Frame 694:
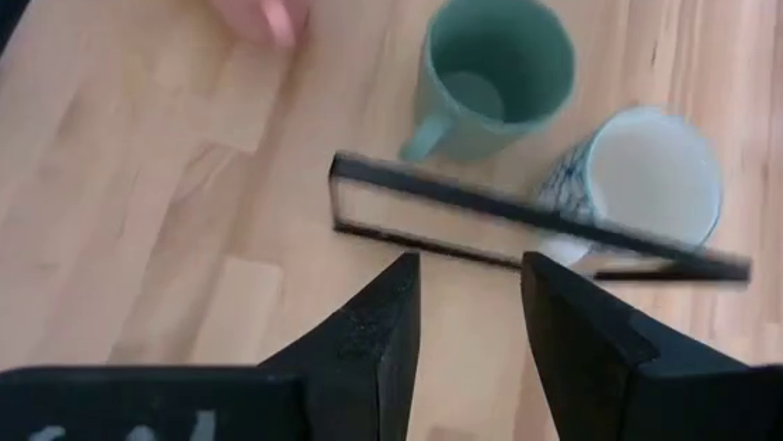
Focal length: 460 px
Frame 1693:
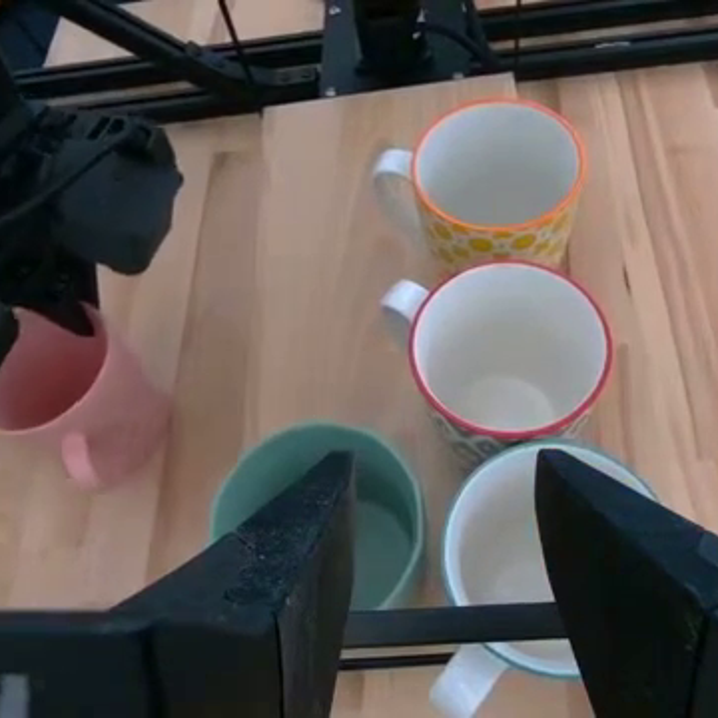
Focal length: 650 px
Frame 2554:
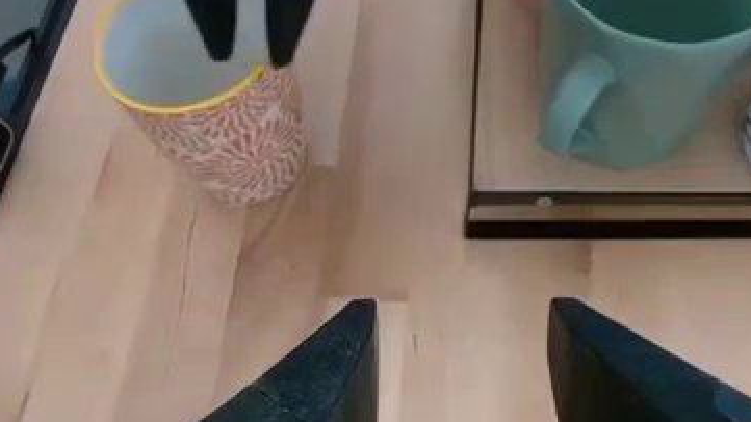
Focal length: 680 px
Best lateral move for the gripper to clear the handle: left.
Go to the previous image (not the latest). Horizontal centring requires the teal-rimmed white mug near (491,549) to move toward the left.
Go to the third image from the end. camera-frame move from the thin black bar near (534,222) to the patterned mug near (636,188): 0.069 metres to the right, 0.015 metres up and 0.055 metres forward
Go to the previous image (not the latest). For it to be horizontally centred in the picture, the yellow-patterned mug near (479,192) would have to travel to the left.
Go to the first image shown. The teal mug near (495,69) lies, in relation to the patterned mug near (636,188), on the left side of it in the image.
